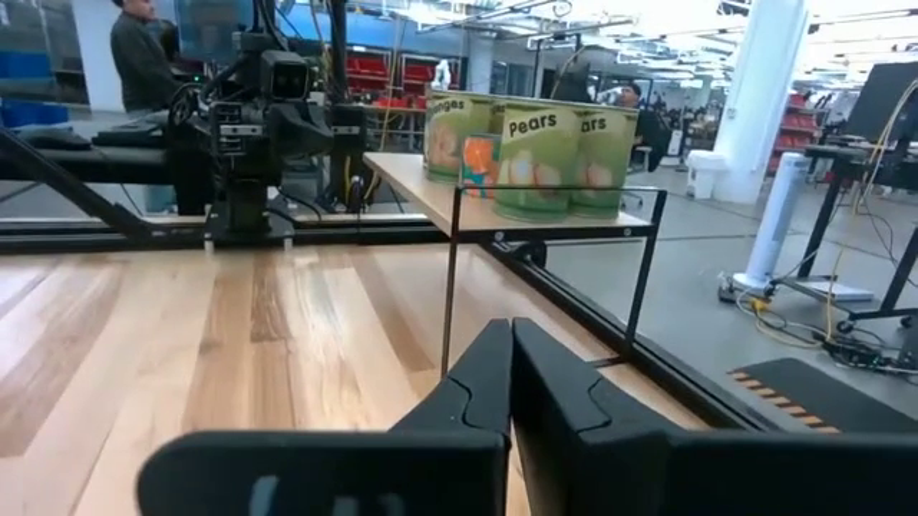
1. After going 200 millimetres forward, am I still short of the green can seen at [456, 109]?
yes
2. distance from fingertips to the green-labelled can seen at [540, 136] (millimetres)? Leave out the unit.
290
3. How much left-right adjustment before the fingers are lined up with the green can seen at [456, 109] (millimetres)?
left: 20
